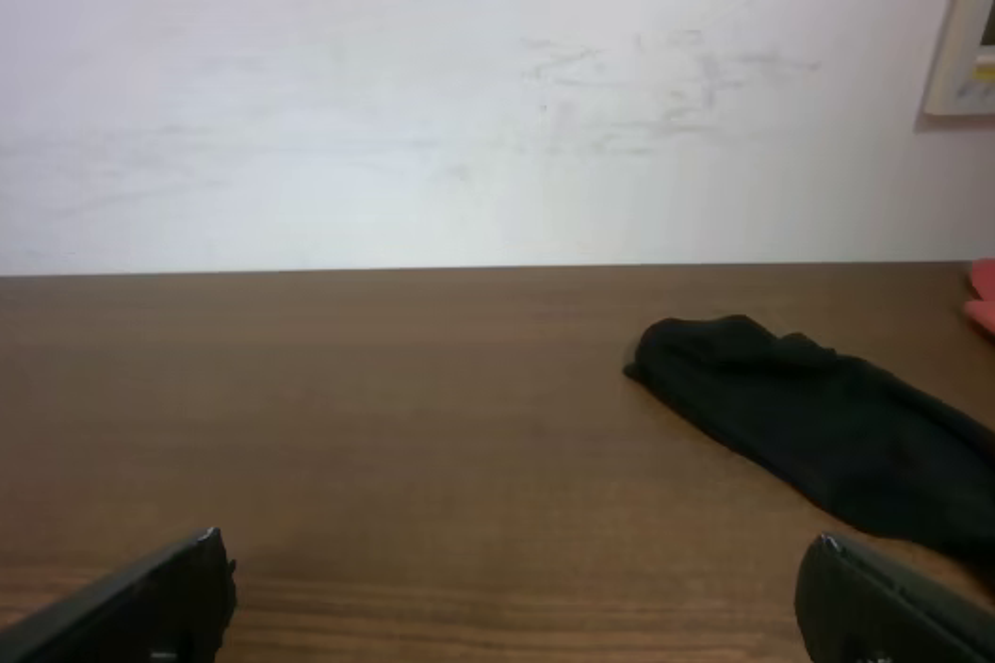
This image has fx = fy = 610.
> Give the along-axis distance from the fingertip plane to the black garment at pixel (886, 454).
Around 209 millimetres.
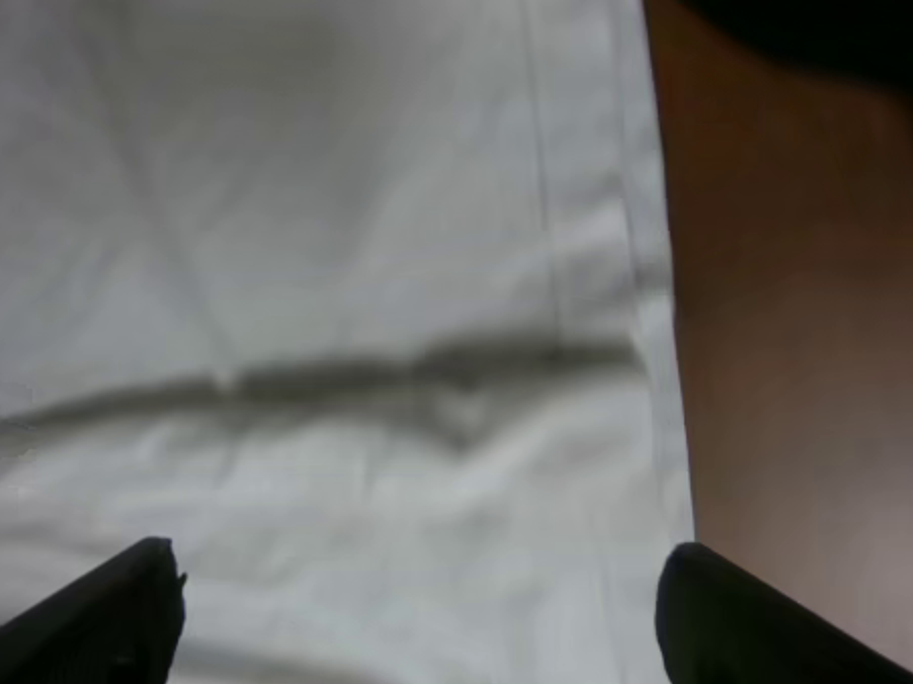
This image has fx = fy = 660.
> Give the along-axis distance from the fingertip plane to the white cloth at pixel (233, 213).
Around 159 millimetres.
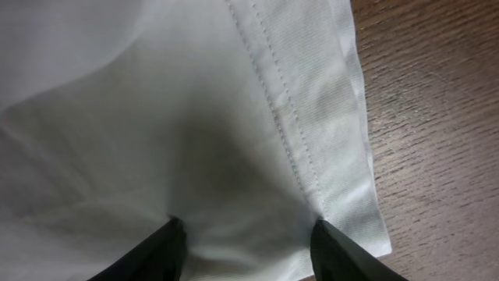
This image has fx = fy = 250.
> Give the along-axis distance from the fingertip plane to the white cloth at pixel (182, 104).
Around 7 millimetres.
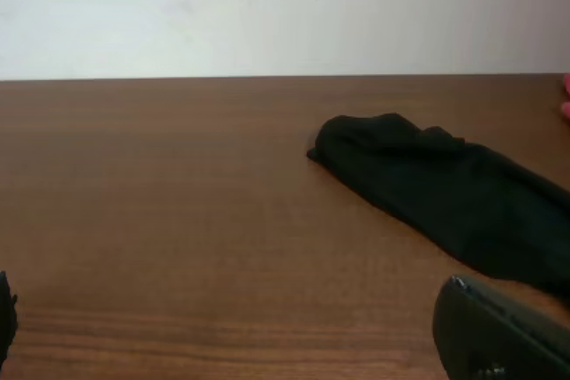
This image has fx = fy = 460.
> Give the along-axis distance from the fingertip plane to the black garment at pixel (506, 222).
Around 203 millimetres.
